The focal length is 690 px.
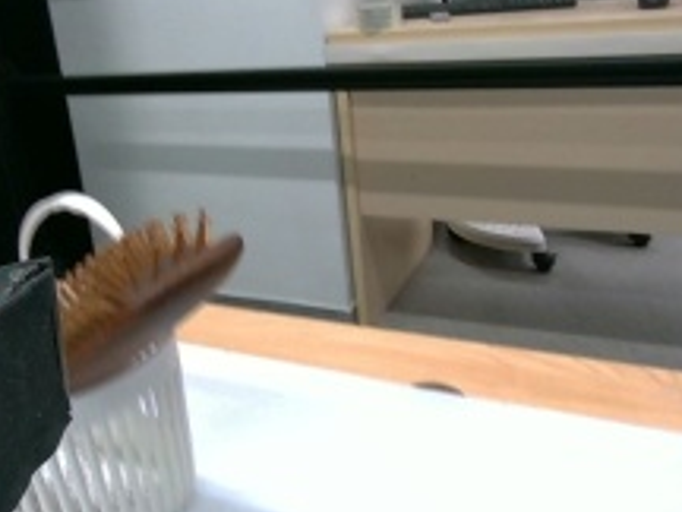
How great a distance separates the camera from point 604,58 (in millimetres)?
997

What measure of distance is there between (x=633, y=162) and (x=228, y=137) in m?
0.884

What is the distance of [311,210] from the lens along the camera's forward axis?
1.621m

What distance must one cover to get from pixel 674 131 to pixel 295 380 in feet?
3.577

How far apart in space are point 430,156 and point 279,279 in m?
0.511

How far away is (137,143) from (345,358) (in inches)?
54.13

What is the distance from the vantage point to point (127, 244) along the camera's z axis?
279 millimetres

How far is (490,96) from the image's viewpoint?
138.3 cm

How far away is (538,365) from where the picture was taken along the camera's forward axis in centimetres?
49.2

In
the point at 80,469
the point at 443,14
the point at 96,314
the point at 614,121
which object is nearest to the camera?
the point at 96,314

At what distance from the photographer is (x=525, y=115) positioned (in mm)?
1375

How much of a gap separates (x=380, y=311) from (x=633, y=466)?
1.444 meters

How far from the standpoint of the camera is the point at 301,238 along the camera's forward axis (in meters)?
1.663

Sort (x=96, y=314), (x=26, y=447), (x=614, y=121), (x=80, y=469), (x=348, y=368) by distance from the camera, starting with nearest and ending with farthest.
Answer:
(x=26, y=447) < (x=96, y=314) < (x=80, y=469) < (x=348, y=368) < (x=614, y=121)

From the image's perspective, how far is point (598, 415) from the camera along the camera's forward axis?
0.436 metres

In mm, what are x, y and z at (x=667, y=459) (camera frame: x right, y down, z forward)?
(170, 106, 364)

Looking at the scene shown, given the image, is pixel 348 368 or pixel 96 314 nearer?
pixel 96 314

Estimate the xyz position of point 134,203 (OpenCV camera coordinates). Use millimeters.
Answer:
(-551, -139, 1809)

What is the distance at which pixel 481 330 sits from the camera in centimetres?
169.9

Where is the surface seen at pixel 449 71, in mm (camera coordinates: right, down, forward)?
(170, -290, 1075)

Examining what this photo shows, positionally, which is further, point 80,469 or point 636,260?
point 636,260

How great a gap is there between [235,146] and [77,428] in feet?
4.546
